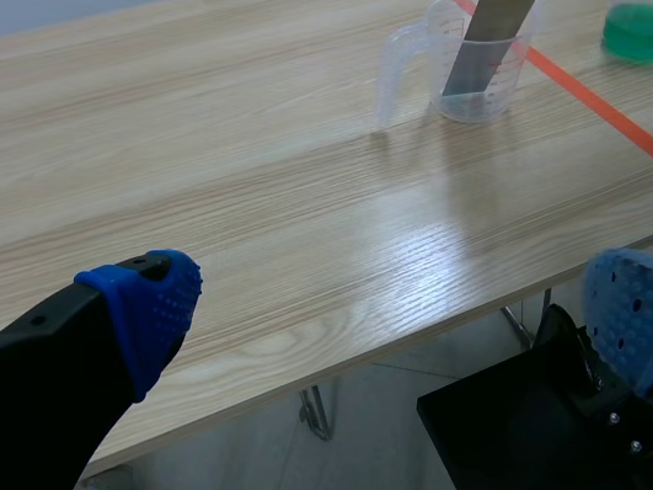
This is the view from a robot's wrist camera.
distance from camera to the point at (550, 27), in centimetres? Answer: 53.7 cm
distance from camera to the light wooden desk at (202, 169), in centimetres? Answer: 43.1 cm
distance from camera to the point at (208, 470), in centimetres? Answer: 97.7 cm
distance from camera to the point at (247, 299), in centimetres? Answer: 33.8 cm
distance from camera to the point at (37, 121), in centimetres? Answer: 50.2 cm
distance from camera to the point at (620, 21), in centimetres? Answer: 46.7 cm
